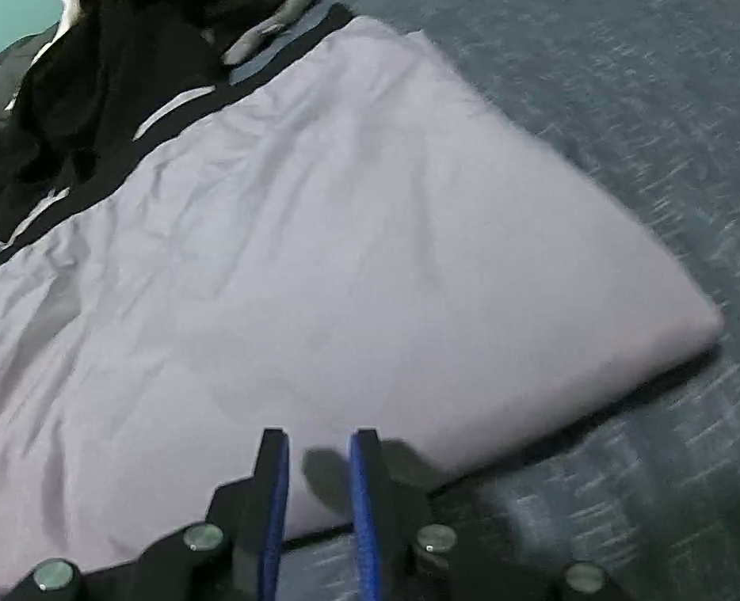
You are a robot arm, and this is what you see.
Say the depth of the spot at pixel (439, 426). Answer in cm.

13.0 centimetres from the camera.

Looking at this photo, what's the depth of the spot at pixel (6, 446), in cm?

It's roughly 19.0 centimetres from the lens.

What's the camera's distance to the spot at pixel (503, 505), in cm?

13.5 centimetres.

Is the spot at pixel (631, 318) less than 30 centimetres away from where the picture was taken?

yep

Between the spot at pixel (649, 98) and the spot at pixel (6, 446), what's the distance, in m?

Around 0.385 metres, point to point.

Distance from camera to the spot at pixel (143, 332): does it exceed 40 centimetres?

nope

